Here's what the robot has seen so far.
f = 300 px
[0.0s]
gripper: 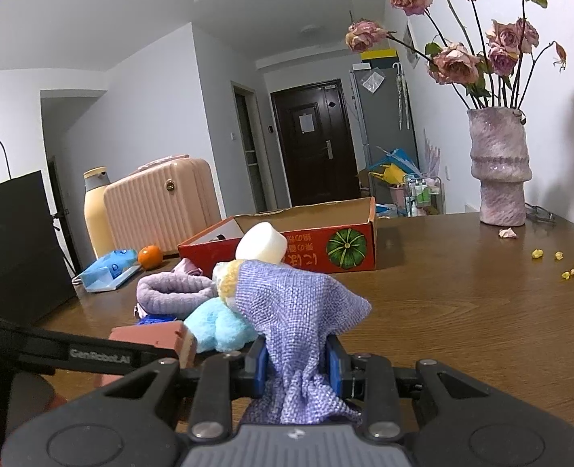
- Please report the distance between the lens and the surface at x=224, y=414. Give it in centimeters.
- Approximately 6 centimeters.
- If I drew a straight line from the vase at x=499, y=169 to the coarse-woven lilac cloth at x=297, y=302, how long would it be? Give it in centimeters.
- Close to 53 centimeters.
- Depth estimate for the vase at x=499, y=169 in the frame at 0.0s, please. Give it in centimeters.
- About 45 centimeters from the camera.
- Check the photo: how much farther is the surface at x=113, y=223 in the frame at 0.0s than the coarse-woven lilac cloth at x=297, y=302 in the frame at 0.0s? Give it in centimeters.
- The surface at x=113, y=223 in the frame at 0.0s is farther by 61 centimeters.
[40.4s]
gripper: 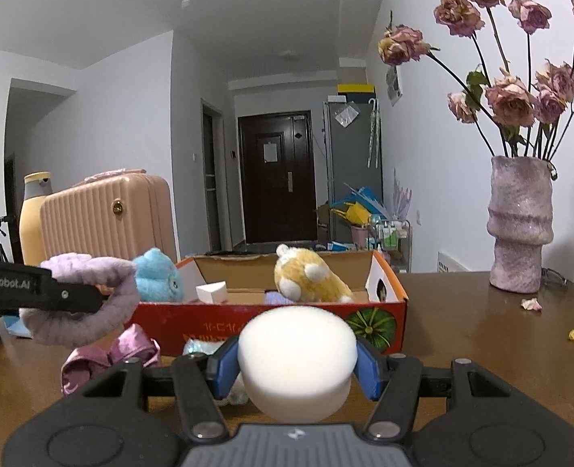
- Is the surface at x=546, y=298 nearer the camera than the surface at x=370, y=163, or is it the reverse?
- The surface at x=546, y=298 is closer.
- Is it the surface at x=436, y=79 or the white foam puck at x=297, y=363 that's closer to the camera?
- It's the white foam puck at x=297, y=363.
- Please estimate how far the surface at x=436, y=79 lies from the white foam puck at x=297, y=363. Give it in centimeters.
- I get 154 centimeters.
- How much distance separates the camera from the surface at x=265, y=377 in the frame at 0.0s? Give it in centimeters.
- 10 centimeters from the camera.
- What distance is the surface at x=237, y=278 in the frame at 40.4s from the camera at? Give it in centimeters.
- The camera is 52 centimeters from the surface at x=237, y=278 in the frame at 40.4s.
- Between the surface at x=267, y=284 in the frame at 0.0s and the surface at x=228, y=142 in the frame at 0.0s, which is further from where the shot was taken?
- The surface at x=228, y=142 in the frame at 0.0s is farther.
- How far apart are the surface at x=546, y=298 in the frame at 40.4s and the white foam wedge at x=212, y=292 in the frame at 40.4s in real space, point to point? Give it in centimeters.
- Around 54 centimeters.
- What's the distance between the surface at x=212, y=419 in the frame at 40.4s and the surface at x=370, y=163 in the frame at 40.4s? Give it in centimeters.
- Roughly 303 centimeters in a straight line.
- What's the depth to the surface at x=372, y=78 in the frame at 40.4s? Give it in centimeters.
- I'd say 285 centimeters.
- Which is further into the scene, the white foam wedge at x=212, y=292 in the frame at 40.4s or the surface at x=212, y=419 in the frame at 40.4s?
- The white foam wedge at x=212, y=292 in the frame at 40.4s sits farther back.
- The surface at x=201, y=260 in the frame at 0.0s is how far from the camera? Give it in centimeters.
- Close to 48 centimeters.
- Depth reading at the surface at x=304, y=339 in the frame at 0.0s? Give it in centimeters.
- About 11 centimeters from the camera.
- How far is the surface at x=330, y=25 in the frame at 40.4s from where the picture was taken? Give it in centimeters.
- 266 centimeters from the camera.
